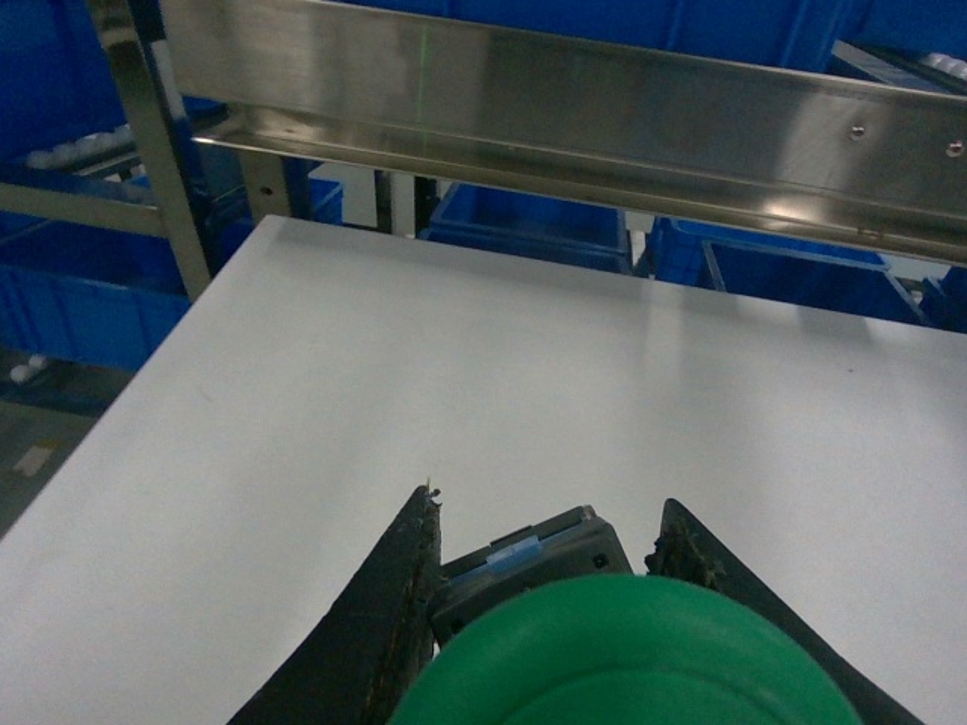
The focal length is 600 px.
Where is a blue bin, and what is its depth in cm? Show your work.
Location: (874, 293)
Endpoints: (703, 261), (910, 297)
Span in the image = sqrt((910 - 703)^2 + (297 - 261)^2) = 210 px
Real span ≈ 36.1 cm
Depth = focal length * real span / span in the image = 600 * 36.1 / 210 = 103.1 cm
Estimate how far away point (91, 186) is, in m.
0.647
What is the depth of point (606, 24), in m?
0.361
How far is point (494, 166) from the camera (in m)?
0.428
